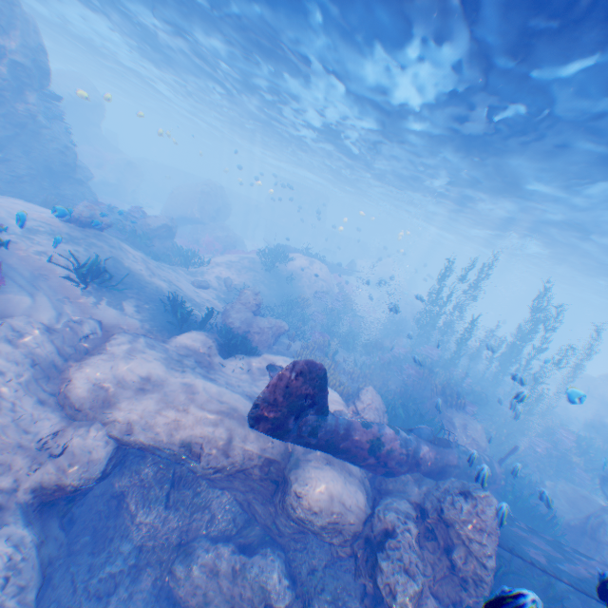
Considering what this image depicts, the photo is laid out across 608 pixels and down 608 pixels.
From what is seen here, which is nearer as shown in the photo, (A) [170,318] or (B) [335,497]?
(B) [335,497]

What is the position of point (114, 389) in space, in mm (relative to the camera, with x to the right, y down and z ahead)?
(-4907, 2226, 7871)

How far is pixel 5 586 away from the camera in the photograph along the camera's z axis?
5.04 m

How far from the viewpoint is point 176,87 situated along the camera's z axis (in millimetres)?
29531

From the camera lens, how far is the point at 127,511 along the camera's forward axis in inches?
324

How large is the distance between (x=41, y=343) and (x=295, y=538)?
846 cm

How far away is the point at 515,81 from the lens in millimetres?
9719

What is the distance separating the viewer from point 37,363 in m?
7.62

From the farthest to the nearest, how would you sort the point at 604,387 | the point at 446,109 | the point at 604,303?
the point at 604,303, the point at 604,387, the point at 446,109

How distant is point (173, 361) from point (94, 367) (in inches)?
78.9

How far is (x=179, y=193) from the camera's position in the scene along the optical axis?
30594 millimetres

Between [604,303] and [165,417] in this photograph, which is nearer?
[165,417]

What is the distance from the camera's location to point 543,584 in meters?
7.77

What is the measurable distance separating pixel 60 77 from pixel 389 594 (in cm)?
4512

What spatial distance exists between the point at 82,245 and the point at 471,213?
2996cm

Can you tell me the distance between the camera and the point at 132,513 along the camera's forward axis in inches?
322

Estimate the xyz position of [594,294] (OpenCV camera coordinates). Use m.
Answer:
(41.38, -1.42, 43.34)

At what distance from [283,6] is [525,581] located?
63.4 ft

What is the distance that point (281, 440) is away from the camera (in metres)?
8.29

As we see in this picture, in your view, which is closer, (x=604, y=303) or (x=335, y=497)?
(x=335, y=497)

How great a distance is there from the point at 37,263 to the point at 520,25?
592 inches

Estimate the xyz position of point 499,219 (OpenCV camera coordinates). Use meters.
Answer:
(17.03, -7.33, 26.52)

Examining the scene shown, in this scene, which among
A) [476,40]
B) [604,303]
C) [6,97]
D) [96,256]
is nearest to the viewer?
[476,40]
